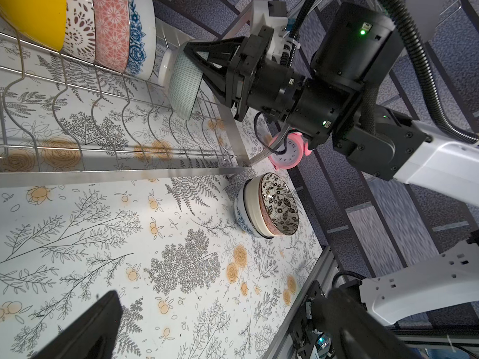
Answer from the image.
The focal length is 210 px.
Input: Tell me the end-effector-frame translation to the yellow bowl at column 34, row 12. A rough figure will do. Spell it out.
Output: eighteen centimetres to the left, then thirteen centimetres up, then nineteen centimetres forward
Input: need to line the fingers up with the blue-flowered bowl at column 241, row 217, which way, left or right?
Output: right
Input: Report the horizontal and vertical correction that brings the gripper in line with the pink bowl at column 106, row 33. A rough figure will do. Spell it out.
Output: thirteen centimetres to the left, then twelve centimetres up
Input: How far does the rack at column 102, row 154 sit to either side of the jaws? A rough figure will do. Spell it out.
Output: sixteen centimetres to the left
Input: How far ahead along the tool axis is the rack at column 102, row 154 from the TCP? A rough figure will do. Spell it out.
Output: twenty-one centimetres
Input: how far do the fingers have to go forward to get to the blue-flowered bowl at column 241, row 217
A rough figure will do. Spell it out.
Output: twenty-six centimetres
